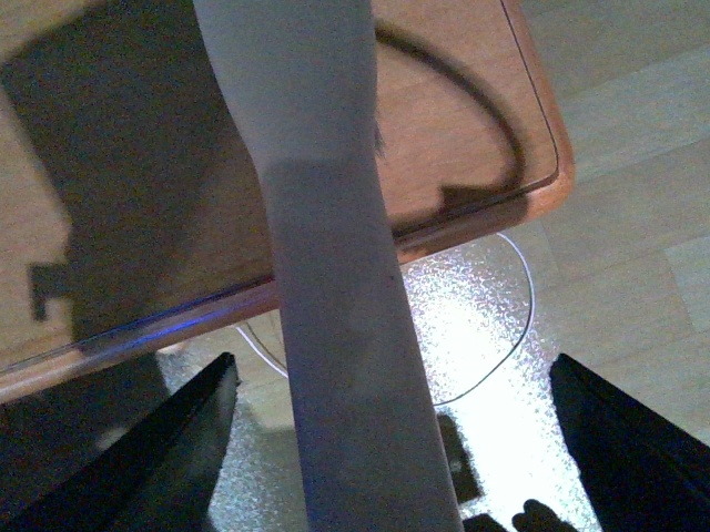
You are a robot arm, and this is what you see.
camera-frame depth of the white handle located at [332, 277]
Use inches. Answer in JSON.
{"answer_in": 3.6}
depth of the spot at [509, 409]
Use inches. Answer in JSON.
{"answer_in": 25.4}
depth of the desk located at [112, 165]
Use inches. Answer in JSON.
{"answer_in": 6.2}
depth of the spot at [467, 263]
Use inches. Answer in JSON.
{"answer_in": 25.4}
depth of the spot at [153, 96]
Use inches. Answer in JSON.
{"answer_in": 6.2}
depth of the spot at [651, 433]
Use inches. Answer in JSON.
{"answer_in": 2.9}
